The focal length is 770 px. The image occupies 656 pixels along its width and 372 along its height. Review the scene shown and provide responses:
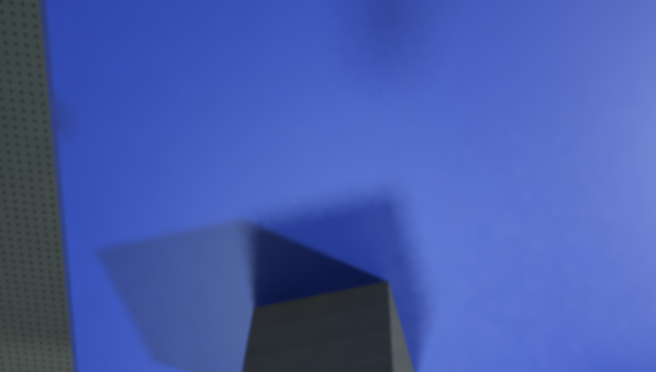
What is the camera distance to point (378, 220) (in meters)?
0.176

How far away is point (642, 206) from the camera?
0.171 m

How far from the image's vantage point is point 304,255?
0.181m

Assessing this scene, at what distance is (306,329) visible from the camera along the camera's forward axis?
0.581ft

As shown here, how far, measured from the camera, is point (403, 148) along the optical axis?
0.546 feet

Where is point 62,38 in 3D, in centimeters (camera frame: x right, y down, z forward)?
(-5.2, -2.9, 15.7)

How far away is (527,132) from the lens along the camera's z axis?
163 mm

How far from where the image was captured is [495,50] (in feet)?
0.507

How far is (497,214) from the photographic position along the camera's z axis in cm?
17.4

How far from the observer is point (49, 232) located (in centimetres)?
94.7
